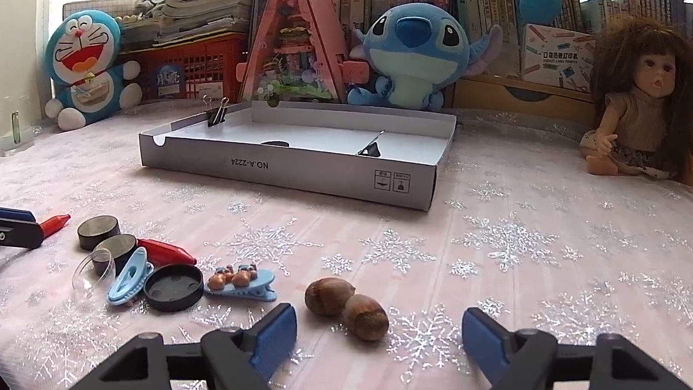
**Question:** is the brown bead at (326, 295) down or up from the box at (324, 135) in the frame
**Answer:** Down

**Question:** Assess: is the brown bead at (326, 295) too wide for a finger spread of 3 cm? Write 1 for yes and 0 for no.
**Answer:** 0

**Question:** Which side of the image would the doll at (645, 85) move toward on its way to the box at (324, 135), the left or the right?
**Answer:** Left

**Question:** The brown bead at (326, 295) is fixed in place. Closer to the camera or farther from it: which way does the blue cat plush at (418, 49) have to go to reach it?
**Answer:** Closer

